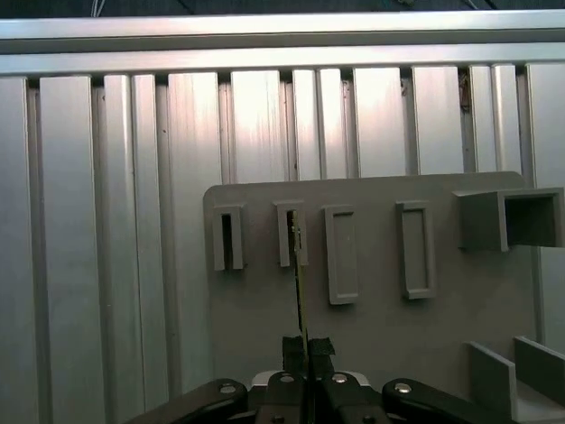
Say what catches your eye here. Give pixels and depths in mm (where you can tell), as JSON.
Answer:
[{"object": "holder tray", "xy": [375, 346], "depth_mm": 221}, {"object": "slotted block", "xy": [291, 231]}]

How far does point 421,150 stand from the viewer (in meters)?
0.23

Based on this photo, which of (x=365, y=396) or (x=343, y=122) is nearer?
(x=365, y=396)

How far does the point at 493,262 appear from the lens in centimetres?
22.7

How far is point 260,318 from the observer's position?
0.22 meters

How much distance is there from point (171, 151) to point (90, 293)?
10.2 centimetres

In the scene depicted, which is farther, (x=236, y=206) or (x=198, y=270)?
(x=198, y=270)

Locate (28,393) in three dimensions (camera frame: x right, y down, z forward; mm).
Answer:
(-156, 112, 216)

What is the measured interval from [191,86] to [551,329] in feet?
0.93

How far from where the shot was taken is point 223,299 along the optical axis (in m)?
0.22

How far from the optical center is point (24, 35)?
0.734ft

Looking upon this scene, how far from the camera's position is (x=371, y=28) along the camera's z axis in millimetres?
235

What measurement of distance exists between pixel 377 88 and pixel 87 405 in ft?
0.89

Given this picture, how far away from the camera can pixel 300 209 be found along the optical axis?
0.680 feet

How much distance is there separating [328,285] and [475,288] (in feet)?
0.32

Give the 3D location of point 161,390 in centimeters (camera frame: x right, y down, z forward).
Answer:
(-7.6, 11.1, 22.0)

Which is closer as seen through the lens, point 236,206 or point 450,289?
point 236,206

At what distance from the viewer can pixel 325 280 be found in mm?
220
